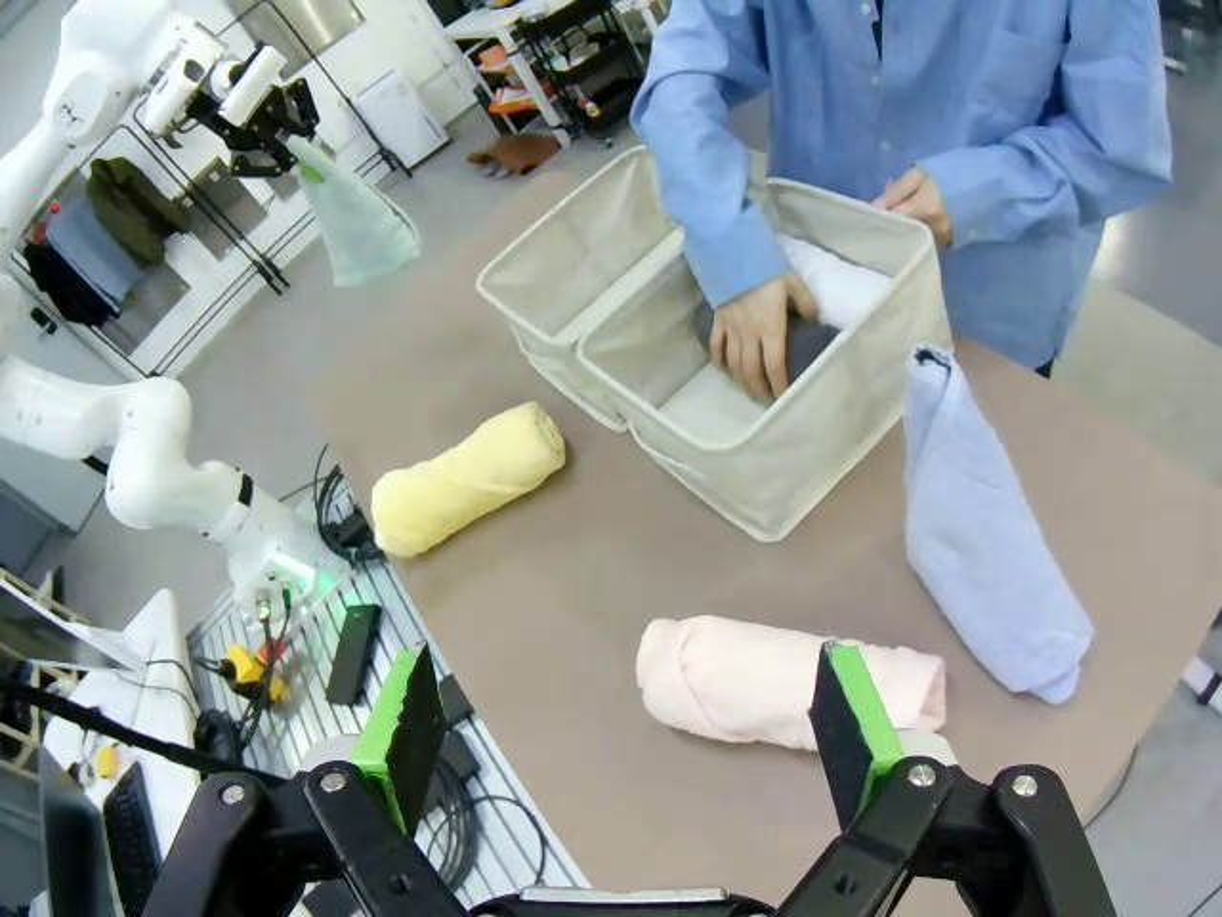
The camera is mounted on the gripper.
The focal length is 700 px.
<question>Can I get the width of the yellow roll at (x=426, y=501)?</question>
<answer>Probably around 77 mm.</answer>
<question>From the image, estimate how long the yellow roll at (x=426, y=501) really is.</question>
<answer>Somewhere around 228 mm.</answer>
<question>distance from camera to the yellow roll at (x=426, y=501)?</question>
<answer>It's roughly 719 mm from the lens.</answer>
